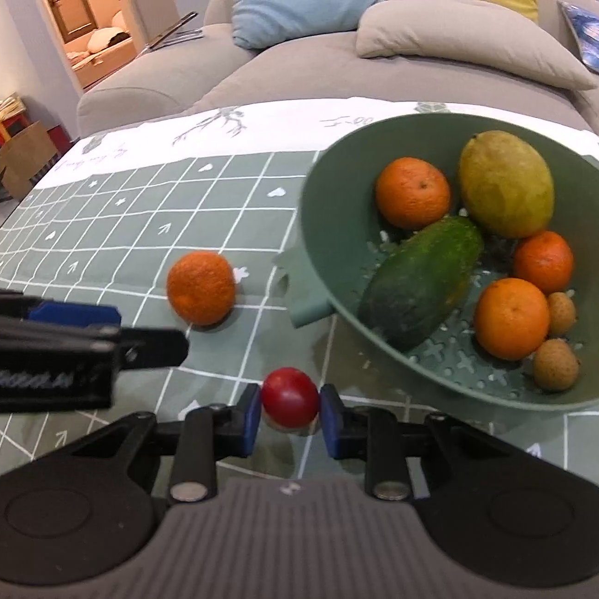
Query: Which is horizontally closer to the left edge of the image, the small red fruit seen at 289,396 or the cucumber? Format: JSON
Result: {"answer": "the small red fruit"}
Query: Which side of the image is free of the cucumber, left or right? Format: JSON
Result: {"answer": "left"}
Query: For a loop over y counting down from height-1 in top-left-origin pixel coordinates, which is reached first, the cucumber or the small red fruit seen at 289,396? Format: JSON
Result: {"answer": "the small red fruit"}
Query: Treating the image as a 2D array with row 0 at the bottom, is the small red fruit seen at 289,396 in a higher-numbered row than the cucumber? Format: JSON
Result: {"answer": "no"}
